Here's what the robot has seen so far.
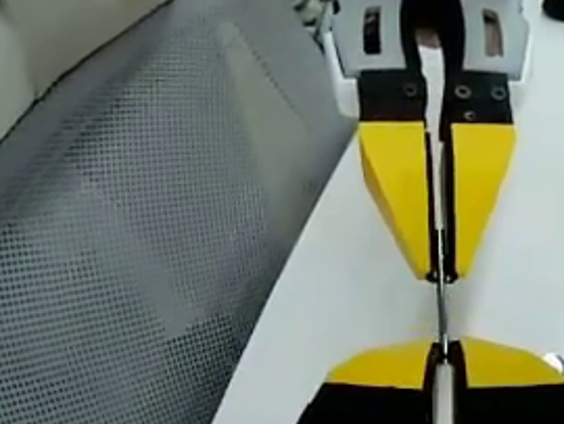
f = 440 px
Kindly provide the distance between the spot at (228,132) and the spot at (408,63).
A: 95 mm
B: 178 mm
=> B
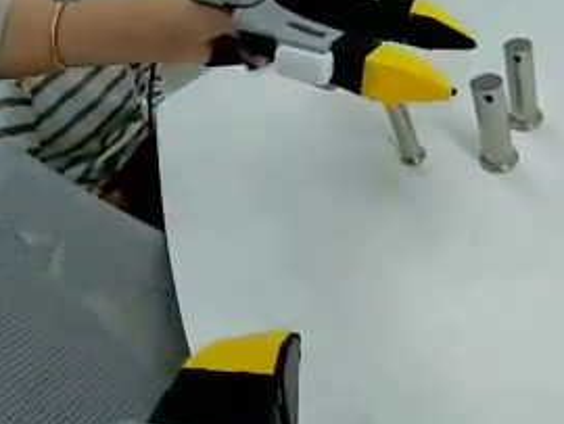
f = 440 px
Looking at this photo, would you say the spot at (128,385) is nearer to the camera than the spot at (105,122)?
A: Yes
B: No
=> A
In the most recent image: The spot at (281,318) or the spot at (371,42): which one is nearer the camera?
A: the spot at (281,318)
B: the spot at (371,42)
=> B
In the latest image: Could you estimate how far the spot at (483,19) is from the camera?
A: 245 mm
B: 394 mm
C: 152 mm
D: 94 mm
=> B
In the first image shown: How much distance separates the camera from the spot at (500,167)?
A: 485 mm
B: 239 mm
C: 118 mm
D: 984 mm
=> C
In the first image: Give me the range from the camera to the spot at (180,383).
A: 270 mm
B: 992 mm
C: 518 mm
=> A
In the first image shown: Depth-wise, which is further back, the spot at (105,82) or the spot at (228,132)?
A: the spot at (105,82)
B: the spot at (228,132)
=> B
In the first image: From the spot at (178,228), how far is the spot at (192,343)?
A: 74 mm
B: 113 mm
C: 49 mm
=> A
